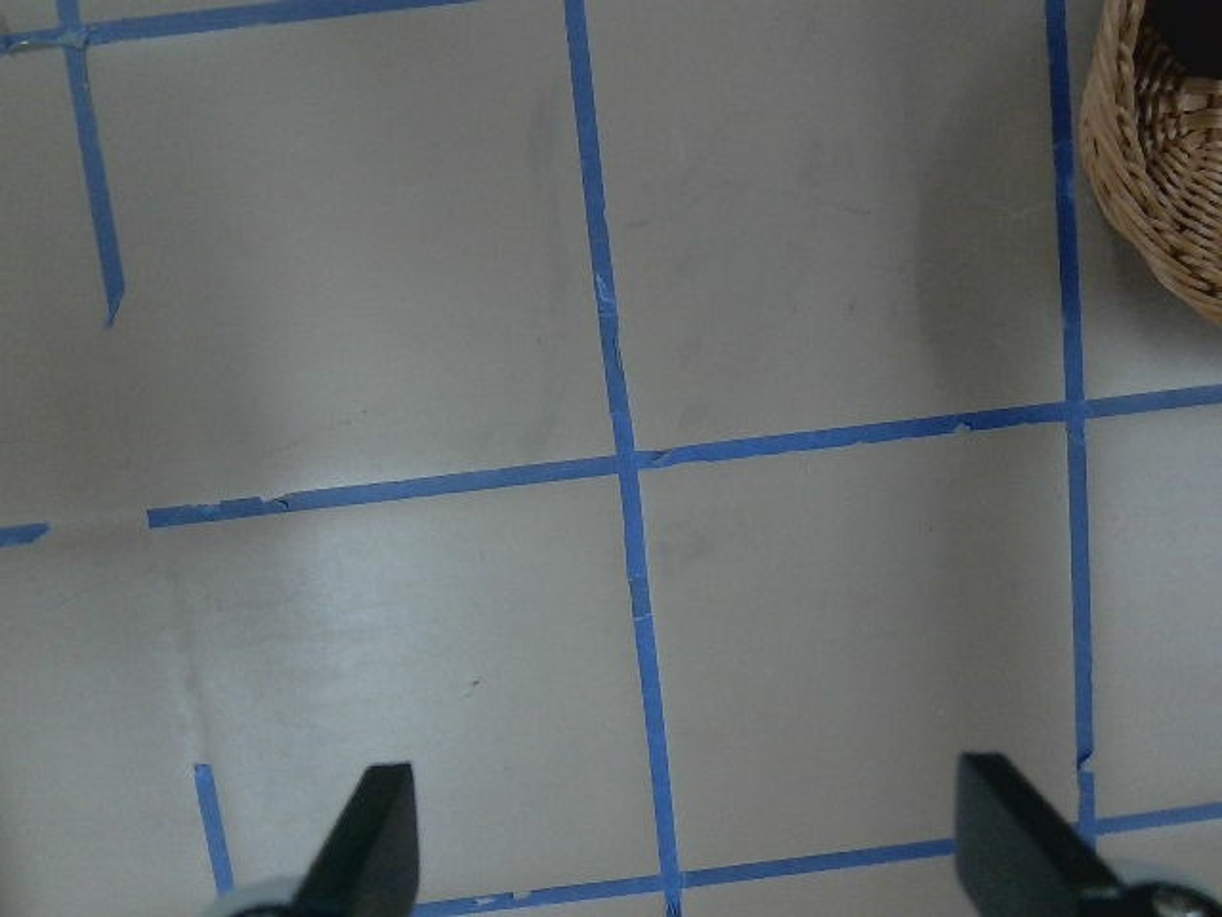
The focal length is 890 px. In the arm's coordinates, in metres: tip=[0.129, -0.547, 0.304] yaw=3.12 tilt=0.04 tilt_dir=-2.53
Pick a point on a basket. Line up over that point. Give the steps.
Basket: pixel (1152, 100)
Spot straight below the gripper: (623, 526)
Offset right in the image ≈ 0.260 m
Offset up in the image ≈ 0.206 m
Image right, in the arm's axes = (cos(yaw), sin(yaw)) = (cos(3.12), sin(3.12)) = (-1.000, 0.022)
Image up, in the arm's axes = (-sin(yaw), cos(yaw)) = (-0.022, -1.000)
Move = offset right × image right + offset up × image up = 0.260 × (-1.000, 0.022) + 0.206 × (-0.022, -1.000) = (-0.265, -0.200) m
Target = tip + move = (0.129, -0.547) + (-0.265, -0.200) = (-0.136, -0.747) m
Distance to move = √((-0.265)² + (-0.200)²) = 0.332 m
Lined up before moving (within 0.02 m)? 0.332 ≥ 0.02, so no
